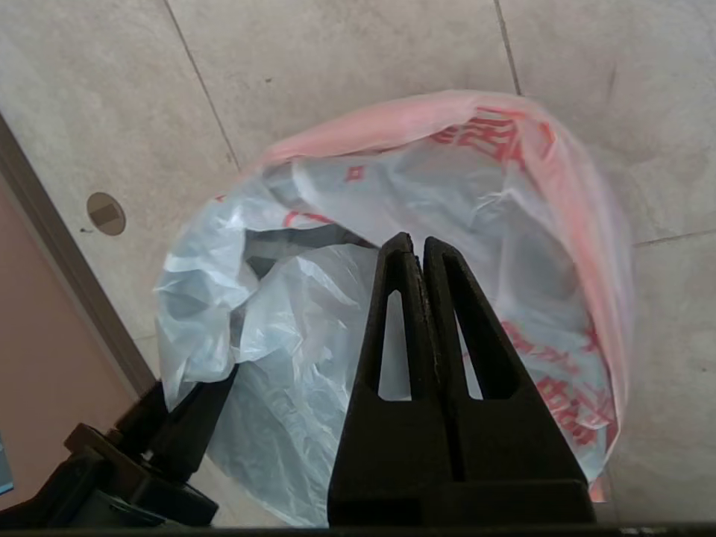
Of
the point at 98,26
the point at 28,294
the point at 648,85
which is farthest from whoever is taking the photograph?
the point at 28,294

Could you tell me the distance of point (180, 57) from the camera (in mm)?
506

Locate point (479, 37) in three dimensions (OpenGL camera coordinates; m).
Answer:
(0.102, 0.194, -0.397)

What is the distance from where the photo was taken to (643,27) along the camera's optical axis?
0.352 meters

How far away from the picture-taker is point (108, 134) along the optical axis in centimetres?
58.1

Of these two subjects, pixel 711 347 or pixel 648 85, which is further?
pixel 711 347

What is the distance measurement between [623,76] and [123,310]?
675 millimetres

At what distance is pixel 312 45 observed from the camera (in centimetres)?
45.3

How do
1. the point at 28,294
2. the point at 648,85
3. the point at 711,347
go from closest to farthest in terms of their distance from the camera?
the point at 648,85
the point at 711,347
the point at 28,294

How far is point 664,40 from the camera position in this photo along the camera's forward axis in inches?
13.80

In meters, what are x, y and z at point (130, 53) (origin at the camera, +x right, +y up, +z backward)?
(-0.244, 0.231, -0.526)

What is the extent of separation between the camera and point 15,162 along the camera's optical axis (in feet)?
2.071

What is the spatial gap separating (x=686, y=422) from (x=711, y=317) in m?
0.128

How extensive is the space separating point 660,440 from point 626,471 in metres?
0.059

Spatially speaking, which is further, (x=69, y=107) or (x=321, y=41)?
(x=69, y=107)

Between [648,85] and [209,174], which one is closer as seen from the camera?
[648,85]

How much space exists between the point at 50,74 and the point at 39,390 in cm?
38.0

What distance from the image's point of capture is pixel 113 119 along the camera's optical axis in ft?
1.867

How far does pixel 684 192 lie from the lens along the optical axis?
390 millimetres

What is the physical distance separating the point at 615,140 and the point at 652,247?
0.105 m

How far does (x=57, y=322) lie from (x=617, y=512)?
2.452 ft

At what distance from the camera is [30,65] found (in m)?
0.578

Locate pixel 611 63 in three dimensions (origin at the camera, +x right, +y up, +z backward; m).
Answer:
(0.201, 0.163, -0.370)
